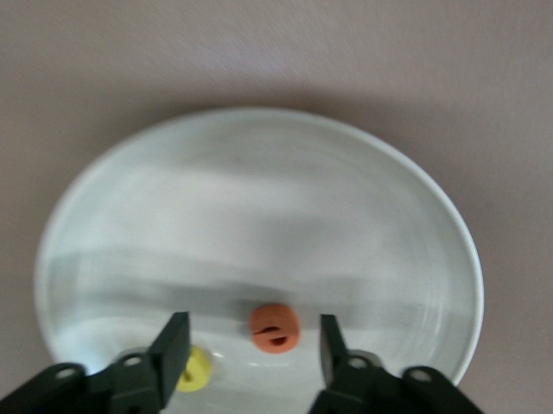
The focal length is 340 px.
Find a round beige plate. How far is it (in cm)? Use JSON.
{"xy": [415, 260], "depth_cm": 15.8}
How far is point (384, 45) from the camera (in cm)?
13.4
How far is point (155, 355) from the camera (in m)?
0.12
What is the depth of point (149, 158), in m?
0.13
